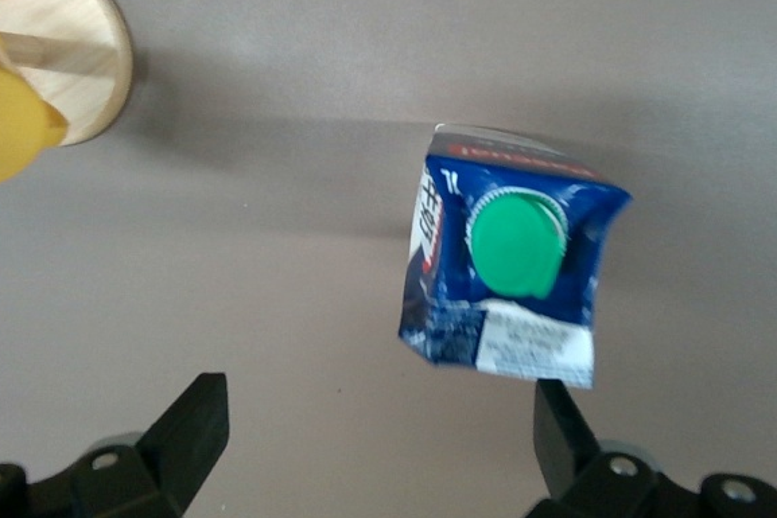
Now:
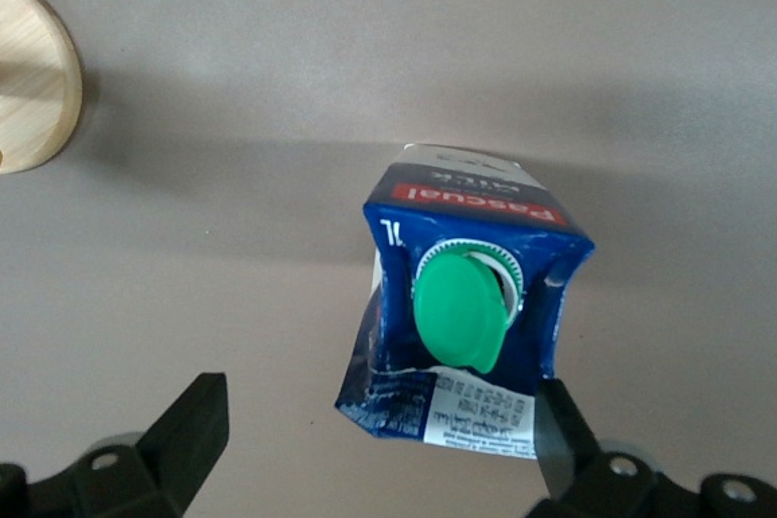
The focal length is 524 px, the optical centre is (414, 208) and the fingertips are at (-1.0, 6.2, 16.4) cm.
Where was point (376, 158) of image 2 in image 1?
[409, 136]
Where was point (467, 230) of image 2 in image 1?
[518, 181]
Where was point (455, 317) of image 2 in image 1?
[511, 252]
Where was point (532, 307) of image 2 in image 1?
[574, 253]
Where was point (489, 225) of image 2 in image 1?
[537, 177]
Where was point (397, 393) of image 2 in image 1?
[452, 325]
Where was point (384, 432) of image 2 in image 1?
[440, 360]
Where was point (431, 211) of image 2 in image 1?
[486, 164]
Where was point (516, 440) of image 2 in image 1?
[560, 369]
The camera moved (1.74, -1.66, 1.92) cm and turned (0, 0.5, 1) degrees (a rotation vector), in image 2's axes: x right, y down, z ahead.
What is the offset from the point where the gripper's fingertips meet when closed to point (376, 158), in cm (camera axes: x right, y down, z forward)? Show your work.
Match in image 1: (409, 136)
Lens distortion: small
Corrected for the turn = (409, 136) rotated by (0, -0.5, -1) degrees = (403, 136)
Parallax in x = 403 - 376 = 27 px
Pixels from centre = 403 - 414 = -11 px
Depth = (focal length × move right - pixels from centre × move ahead) / parallax = (524 × 1.74 - (-11) × 1.92) / 27 = (911.76 - (-21.12)) / 27 = 932.88 / 27 = 34.6 cm
Right of the camera = (x - centre x) × depth / focal length = (376 - 414) × 34.6 / 524 = -2.5 cm
Down from the camera = (y - centre y) × depth / focal length = (158 - 208) × 34.6 / 524 = -3.3 cm
From the fingertips = (right, down, depth) - fingertips = (-2.5, -3.3, 34.6) - (-1.0, 6.2, 16.4) = (-1.5, -9.5, 18.2) cm
If I closed now, would that point be between the fingertips? no
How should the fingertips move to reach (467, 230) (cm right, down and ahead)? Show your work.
Match in image 1: (518, 181)
Lens distortion: small
Corrected for the turn = (518, 181) rotated by (0, -0.5, -1) degrees = (513, 179)
Parallax in y = 179 - 230 = -51 px
Pixels from centre = 179 - 208 = -29 px
Depth = (focal length × move down - pixels from centre × move ahead) / parallax = (524 × (-1.66) - (-29) × 1.92) / (-51) = (-869.84 - (-55.68)) / (-51) = -814.16 / (-51) = 16.0 cm
Right of the camera = (x - centre x) × depth / focal length = (467 - 414) × 16.0 / 524 = 1.6 cm
Down from the camera = (y - centre y) × depth / focal length = (230 - 208) × 16.0 / 524 = 0.7 cm
From the fingertips = (right, down, depth) - fingertips = (1.6, 0.7, 16.0) - (-1.0, 6.2, 16.4) = (2.6, -5.5, -0.4) cm
If I closed now, would that point be between the fingertips? no
